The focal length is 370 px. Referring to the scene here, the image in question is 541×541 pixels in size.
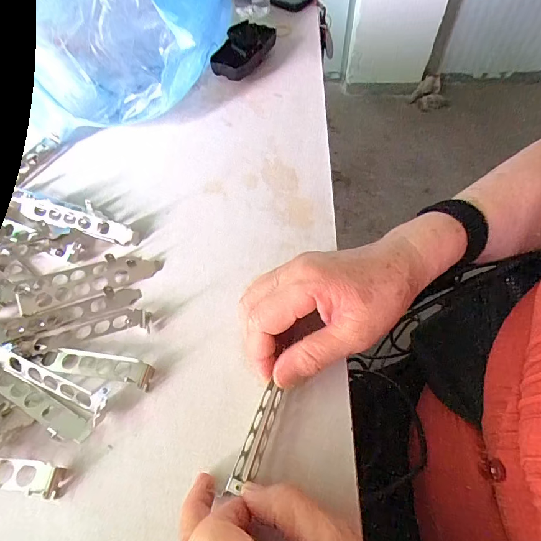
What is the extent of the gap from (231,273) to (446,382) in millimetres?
219

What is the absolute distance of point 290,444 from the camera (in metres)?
0.268

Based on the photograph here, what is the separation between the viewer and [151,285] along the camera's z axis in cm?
33.8

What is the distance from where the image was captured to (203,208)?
15.19 inches

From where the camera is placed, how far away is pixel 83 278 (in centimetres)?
33.8

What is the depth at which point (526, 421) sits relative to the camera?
0.205 m

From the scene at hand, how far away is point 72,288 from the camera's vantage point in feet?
1.086

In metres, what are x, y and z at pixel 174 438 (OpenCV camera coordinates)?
(-0.070, 0.122, 0.274)

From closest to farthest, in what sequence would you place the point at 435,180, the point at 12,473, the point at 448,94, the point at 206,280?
the point at 12,473
the point at 206,280
the point at 435,180
the point at 448,94

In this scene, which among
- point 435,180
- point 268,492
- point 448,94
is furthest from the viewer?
point 448,94

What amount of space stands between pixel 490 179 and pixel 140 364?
0.316 metres

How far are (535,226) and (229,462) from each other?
0.299 meters

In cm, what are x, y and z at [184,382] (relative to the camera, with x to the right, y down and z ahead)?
(-6.8, 8.8, 29.5)

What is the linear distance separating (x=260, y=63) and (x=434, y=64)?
4.094ft

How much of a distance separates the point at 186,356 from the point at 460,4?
1.424 meters

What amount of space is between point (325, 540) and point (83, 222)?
331mm

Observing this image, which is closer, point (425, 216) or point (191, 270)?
point (425, 216)

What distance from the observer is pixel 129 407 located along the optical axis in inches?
11.19

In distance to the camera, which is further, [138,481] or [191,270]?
[191,270]

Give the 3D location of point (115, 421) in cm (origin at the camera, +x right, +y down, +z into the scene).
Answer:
(-11.5, 11.2, 27.8)

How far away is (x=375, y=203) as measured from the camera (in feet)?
4.332

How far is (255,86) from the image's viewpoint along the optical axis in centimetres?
49.0

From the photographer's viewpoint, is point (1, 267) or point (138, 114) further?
point (138, 114)
